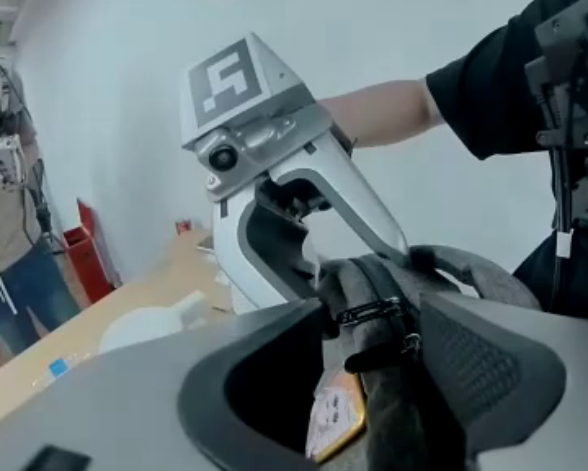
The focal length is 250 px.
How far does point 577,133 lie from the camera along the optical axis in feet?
0.285

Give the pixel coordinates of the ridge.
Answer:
(402, 453)

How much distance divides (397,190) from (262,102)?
0.573 m

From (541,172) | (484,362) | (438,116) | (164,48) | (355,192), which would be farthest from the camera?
(164,48)

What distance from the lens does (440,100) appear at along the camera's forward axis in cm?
24.4

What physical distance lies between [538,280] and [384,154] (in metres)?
0.511

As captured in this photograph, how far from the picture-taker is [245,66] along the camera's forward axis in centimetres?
14.3

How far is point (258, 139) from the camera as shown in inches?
6.30

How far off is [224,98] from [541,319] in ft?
0.656

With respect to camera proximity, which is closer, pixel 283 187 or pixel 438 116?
pixel 283 187

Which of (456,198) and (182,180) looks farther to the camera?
(182,180)

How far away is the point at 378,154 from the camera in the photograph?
61.0 cm

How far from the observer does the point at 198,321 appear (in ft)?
1.526

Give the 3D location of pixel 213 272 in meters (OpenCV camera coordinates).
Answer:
(-0.220, 0.103, 0.712)

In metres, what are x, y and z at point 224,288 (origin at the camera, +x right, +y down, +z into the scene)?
(-0.178, 0.137, 0.668)

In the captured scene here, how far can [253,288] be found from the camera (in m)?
0.153

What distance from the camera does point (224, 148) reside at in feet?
0.525

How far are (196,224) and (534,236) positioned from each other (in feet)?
4.047

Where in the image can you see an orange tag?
[334,412]
